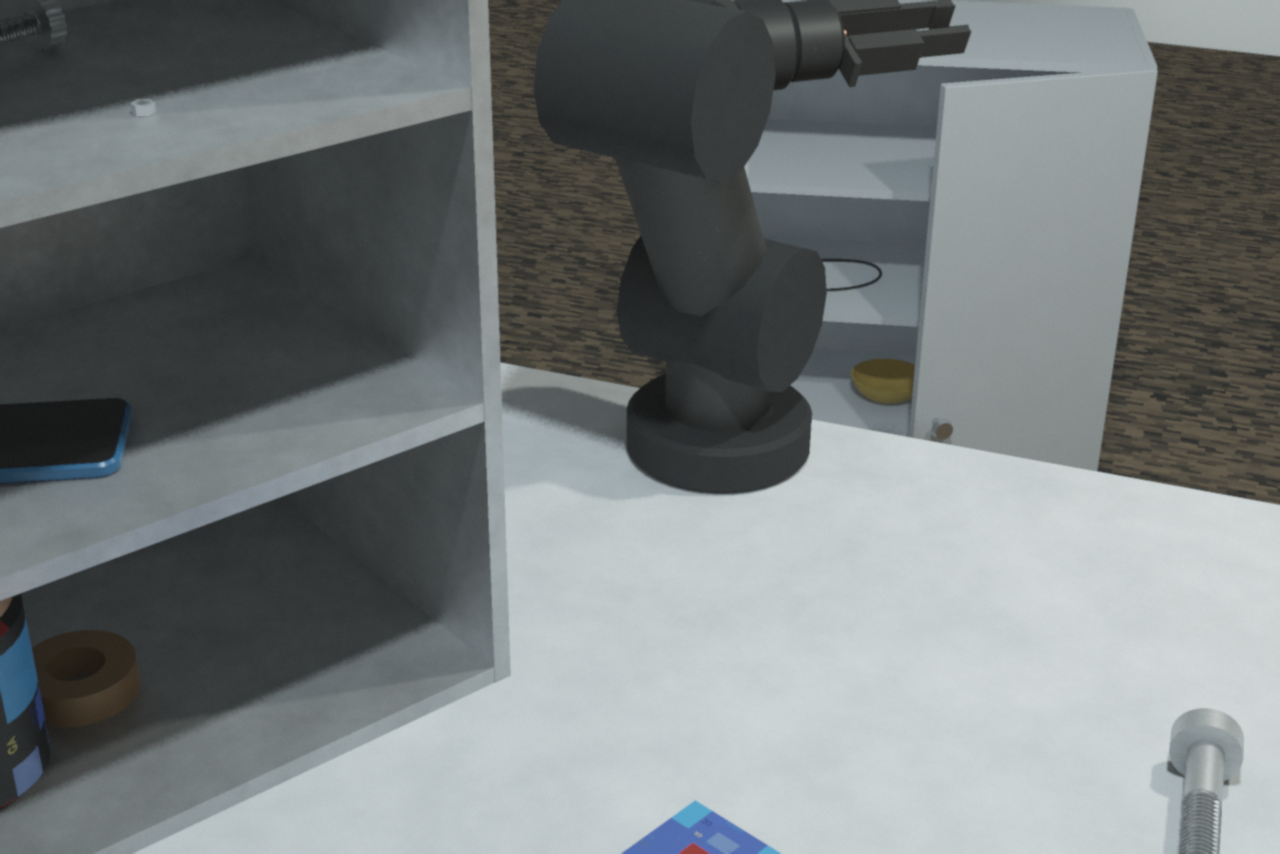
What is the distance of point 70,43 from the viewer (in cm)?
92.5

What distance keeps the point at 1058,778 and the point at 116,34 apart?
63.7 centimetres

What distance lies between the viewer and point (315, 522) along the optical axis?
3.826 feet

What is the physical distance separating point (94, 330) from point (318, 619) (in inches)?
8.40

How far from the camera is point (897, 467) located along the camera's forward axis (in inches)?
49.61

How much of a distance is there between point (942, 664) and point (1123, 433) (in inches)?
87.92

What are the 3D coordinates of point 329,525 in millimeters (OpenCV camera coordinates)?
(-199, 63, 1151)

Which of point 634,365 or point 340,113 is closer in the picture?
point 340,113

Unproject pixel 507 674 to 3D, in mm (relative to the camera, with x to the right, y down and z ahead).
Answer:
(-77, 144, 1043)

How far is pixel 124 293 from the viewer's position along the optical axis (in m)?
1.067

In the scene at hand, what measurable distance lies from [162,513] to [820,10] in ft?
2.471

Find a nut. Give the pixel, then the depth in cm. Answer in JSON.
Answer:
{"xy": [143, 107], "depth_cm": 82.5}

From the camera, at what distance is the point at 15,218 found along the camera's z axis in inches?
29.24

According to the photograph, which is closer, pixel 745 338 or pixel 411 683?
pixel 411 683

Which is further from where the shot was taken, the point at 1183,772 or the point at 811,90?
the point at 811,90

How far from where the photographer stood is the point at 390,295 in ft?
3.261

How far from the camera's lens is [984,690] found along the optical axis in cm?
103.7

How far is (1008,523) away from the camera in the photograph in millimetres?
1196
